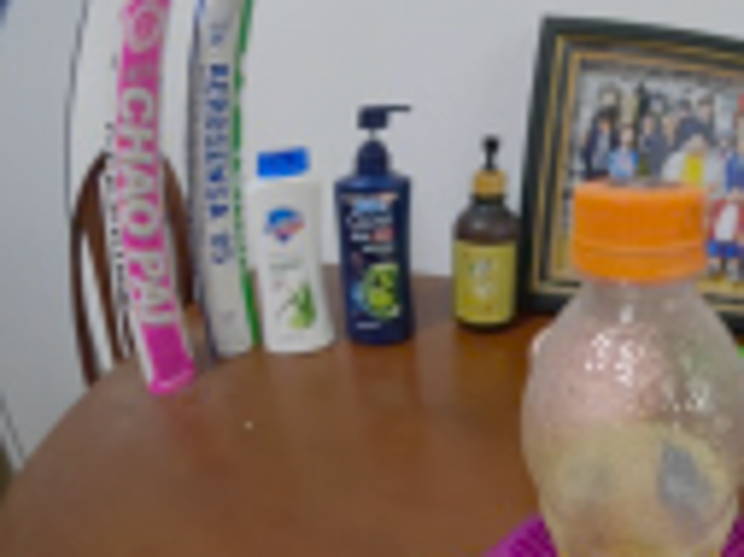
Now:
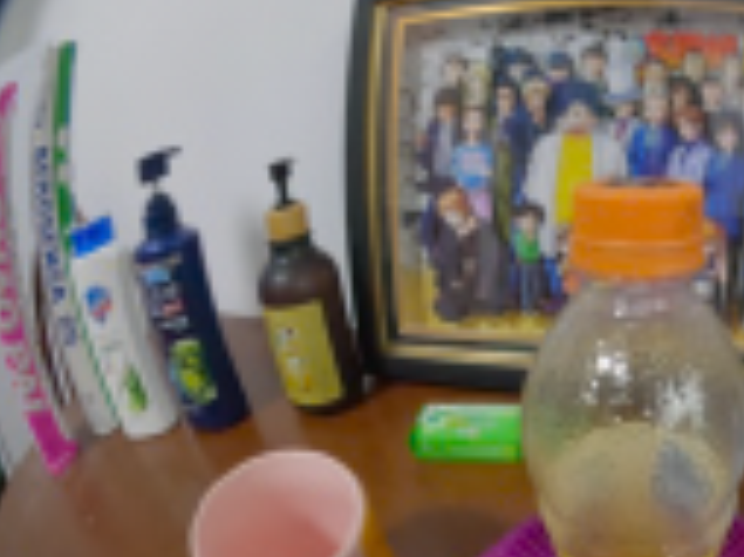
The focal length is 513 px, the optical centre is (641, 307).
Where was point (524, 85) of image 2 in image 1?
[663, 116]
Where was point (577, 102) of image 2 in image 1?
[696, 134]
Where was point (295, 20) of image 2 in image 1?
[448, 21]
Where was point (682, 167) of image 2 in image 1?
out of view
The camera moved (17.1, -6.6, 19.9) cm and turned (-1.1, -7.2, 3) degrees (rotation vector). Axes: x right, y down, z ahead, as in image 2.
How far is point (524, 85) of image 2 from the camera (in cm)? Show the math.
In image 1: (663, 116)
Lens distortion: too large to triangulate
Depth ≈ 36.1 cm
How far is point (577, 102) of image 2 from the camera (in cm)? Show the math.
In image 1: (696, 134)
Lens distortion: too large to triangulate
Depth ≈ 36.2 cm
